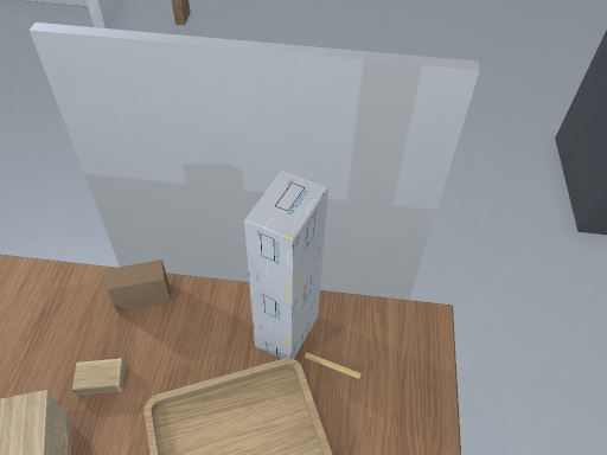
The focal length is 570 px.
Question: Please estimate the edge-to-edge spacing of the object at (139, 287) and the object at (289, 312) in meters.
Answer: 0.121 m

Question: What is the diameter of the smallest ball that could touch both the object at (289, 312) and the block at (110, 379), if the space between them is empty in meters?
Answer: 0.147 m

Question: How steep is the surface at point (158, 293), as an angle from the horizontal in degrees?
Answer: 90°

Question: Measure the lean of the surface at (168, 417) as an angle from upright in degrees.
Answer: 90°

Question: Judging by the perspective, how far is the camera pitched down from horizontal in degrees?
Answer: 50°

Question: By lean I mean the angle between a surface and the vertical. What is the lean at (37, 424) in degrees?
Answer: 90°

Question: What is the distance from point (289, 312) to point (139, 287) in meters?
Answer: 0.200 m

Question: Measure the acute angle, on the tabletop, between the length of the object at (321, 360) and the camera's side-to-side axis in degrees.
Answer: 23°

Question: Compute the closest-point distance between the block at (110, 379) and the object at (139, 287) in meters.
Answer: 0.070 m

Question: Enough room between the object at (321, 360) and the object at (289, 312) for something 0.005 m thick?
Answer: Yep

